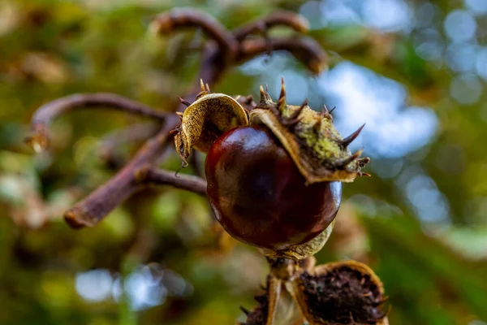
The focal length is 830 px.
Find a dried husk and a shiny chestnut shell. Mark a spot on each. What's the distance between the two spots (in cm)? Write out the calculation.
Dried husk: pixel (309, 140), depth: about 17.6 cm
Shiny chestnut shell: pixel (265, 191), depth: about 17.9 cm
Gap across the image: about 1.4 cm
Depth gap = 17.9 - 17.6 = 0.3 cm
Straight-line distance = sqrt(gap across the image^2 + depth gap^2) = sqrt(1.4^2 + 0.3^2) = 1.4 cm
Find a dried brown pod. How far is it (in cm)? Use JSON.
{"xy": [207, 121], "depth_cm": 19.9}
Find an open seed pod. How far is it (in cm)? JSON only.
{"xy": [270, 168], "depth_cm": 17.8}
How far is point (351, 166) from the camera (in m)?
0.177
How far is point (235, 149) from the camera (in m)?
0.181
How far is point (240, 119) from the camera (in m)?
0.194
